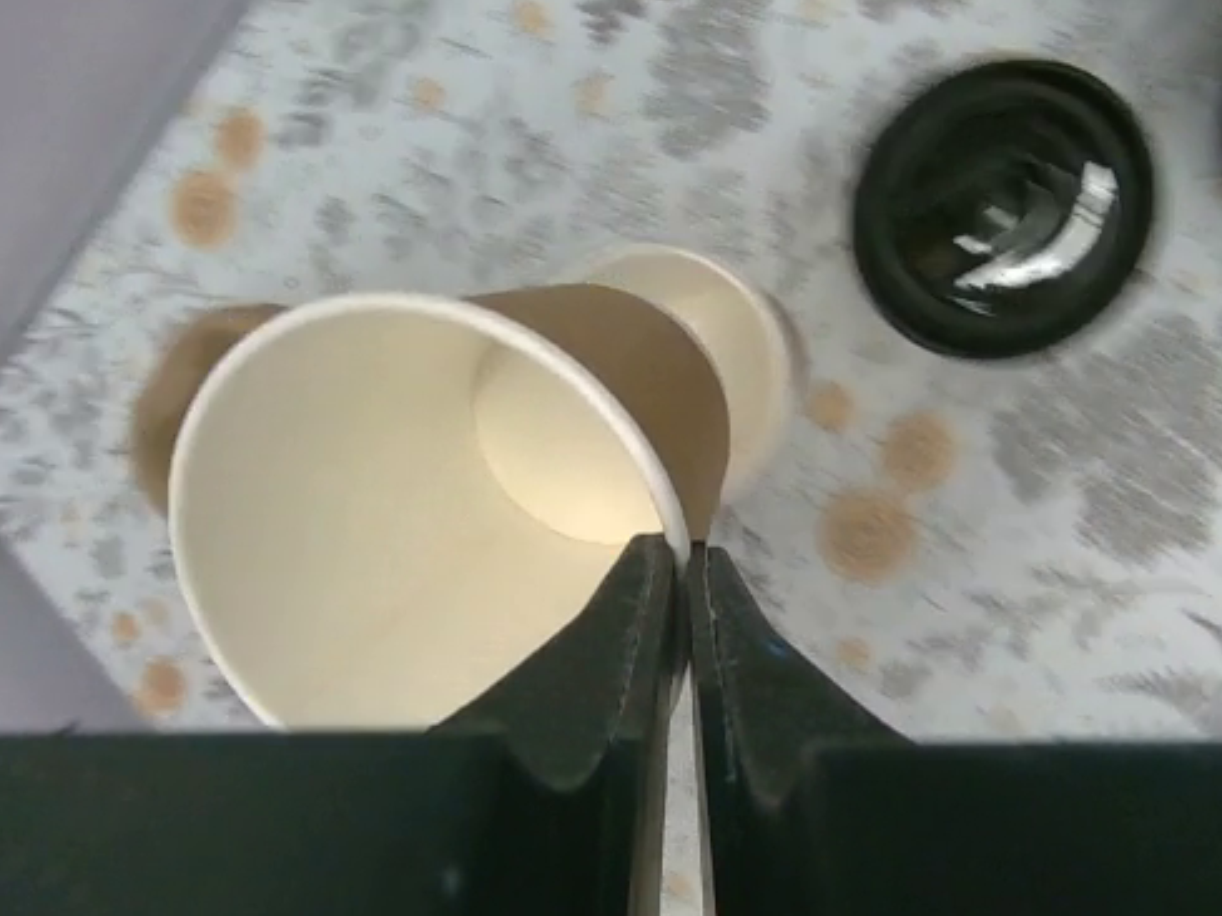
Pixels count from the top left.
Q: To bring the cup toward the round black lid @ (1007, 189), should the gripper drag it rightward in the image?
A: Yes
Q: After turning the image 90 degrees clockwise, is the round black lid above or below the cup?
A: Below
Q: Measuring distance in pixels from the image's bottom edge, which of the cup or the round black lid is farther?
A: The round black lid
